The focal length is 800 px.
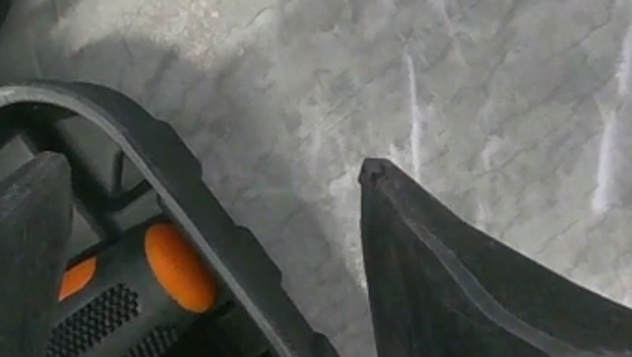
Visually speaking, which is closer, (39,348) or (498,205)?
(39,348)

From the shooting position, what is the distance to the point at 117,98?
192 millimetres

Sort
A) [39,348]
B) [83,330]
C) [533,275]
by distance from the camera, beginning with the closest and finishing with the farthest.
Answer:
[533,275]
[39,348]
[83,330]

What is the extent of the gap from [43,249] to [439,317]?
66 mm

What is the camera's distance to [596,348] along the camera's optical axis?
0.066 metres

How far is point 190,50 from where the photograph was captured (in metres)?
0.196

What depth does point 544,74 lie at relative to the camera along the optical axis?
18.8 cm

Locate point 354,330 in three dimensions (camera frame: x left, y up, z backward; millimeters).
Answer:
(-9, -38, -214)

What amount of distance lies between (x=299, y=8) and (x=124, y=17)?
0.146ft

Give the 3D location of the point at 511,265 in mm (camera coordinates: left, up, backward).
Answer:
(-22, -10, -96)

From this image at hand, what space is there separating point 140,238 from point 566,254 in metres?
0.101

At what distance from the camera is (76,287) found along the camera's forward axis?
0.183m

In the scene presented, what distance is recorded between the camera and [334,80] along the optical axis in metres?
0.194

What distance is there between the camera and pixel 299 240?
0.684ft

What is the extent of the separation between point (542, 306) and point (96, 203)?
14.1 cm

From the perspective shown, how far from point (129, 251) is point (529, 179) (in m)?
0.095

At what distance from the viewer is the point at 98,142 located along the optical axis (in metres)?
0.197

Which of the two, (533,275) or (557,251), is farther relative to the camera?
(557,251)

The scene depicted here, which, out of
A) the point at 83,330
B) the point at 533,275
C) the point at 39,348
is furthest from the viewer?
the point at 83,330

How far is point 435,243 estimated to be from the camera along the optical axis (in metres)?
0.101

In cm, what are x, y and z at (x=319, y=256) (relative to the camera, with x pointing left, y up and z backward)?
(0.0, -1.9, -20.9)

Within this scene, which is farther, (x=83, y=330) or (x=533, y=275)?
(x=83, y=330)
